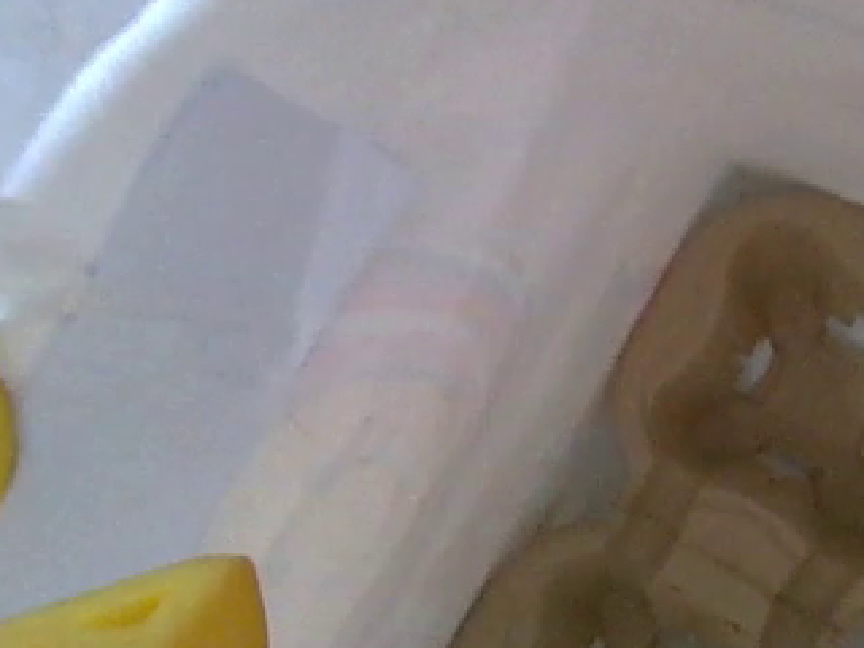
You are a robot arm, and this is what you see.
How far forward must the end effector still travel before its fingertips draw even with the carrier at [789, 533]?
15.8cm
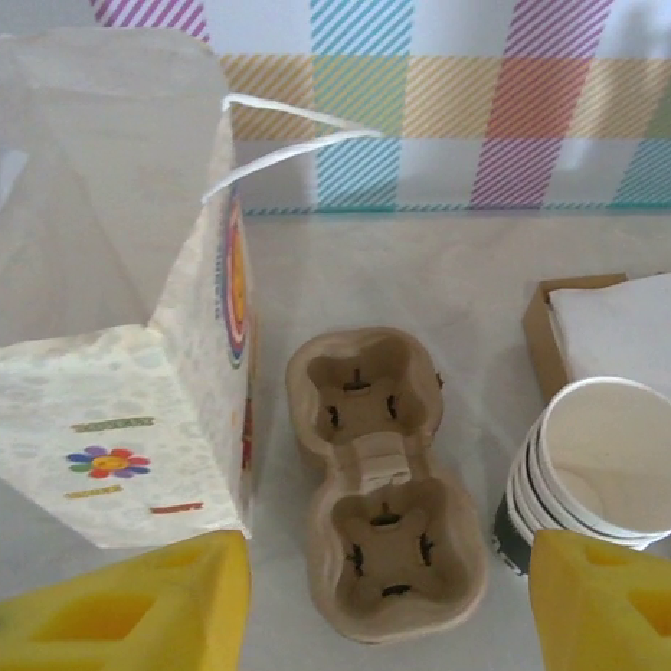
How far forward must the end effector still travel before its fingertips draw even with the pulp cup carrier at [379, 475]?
23.2cm
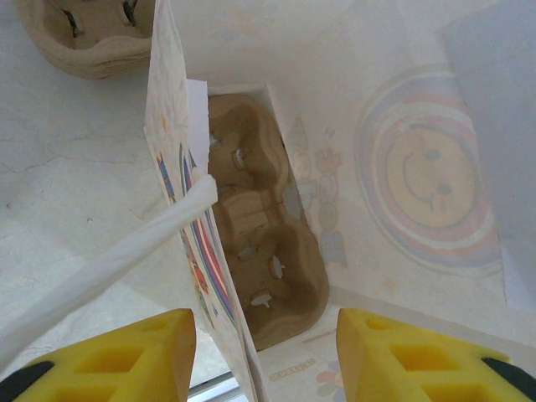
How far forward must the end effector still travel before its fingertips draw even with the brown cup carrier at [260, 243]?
19.1cm
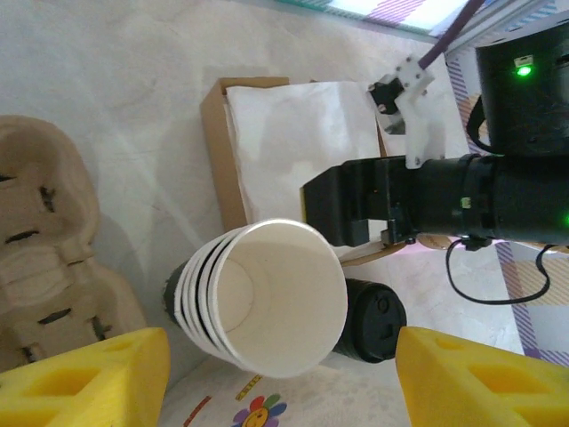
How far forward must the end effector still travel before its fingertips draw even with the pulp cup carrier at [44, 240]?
14.5cm
